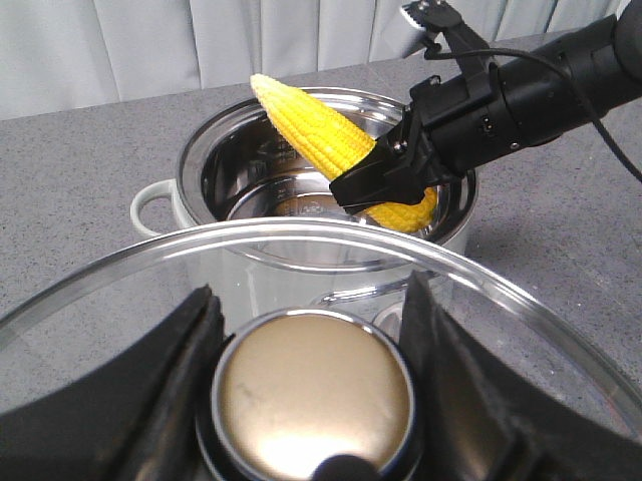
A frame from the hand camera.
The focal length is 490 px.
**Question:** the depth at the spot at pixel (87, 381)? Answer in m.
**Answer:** The depth of the spot at pixel (87, 381) is 0.075 m.

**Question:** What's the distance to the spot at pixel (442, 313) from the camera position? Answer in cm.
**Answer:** The spot at pixel (442, 313) sits 10.4 cm from the camera.

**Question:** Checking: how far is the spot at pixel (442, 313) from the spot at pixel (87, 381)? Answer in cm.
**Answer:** Measured point to point, the spot at pixel (442, 313) and the spot at pixel (87, 381) are 6.7 cm apart.

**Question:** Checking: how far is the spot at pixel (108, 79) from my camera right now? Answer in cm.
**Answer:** The distance from the camera to the spot at pixel (108, 79) is 68.2 cm.

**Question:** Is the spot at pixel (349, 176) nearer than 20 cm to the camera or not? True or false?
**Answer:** False.

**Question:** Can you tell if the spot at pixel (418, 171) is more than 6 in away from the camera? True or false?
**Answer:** True.

